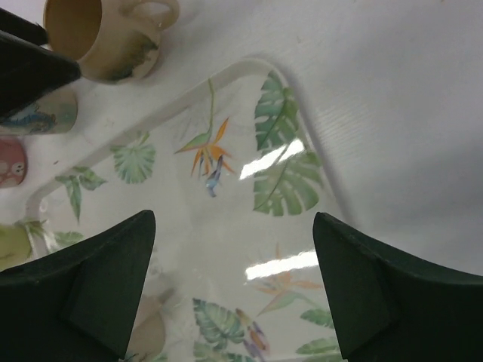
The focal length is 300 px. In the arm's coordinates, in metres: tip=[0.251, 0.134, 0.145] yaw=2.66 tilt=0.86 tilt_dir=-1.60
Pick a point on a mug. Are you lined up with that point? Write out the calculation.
Mug: pixel (111, 35)
Where the gripper would land if lowered vertically: (307, 184)
Gap right in the image ≈ -0.168 m
Gap up in the image ≈ 0.137 m
Image right, in the arm's axes = (cos(yaw), sin(yaw)) = (cos(2.66), sin(2.66)) = (-0.886, 0.463)
Image up, in the arm's axes = (-sin(yaw), cos(yaw)) = (-0.463, -0.886)
Move = gap right * image right + gap up * image up = -0.168 * (-0.886, 0.463) + 0.137 * (-0.463, -0.886) = (0.085, -0.199) m
New position = tip + move = (0.251, 0.134) + (0.085, -0.199) = (0.336, -0.065) m
Length of the move = sqrt(0.085^2 + (-0.199)^2) = 0.216 m
Lined up (within 0.02 m)? 0.216 >= 0.02, so no
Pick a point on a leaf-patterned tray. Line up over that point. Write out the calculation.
Leaf-patterned tray: pixel (223, 164)
Where the gripper would land if lowered vertically: (307, 184)
Gap right in the image ≈ -0.088 m
Gap up in the image ≈ 0.016 m
Image right, in the arm's axes = (cos(yaw), sin(yaw)) = (cos(2.66), sin(2.66)) = (-0.886, 0.463)
Image up, in the arm's axes = (-sin(yaw), cos(yaw)) = (-0.463, -0.886)
Move = gap right * image right + gap up * image up = -0.088 * (-0.886, 0.463) + 0.016 * (-0.463, -0.886) = (0.071, -0.055) m
New position = tip + move = (0.251, 0.134) + (0.071, -0.055) = (0.322, 0.079) m
Length of the move = sqrt(0.071^2 + (-0.055)^2) = 0.090 m
Lined up before moving (within 0.02 m)? 0.090 >= 0.02, so no
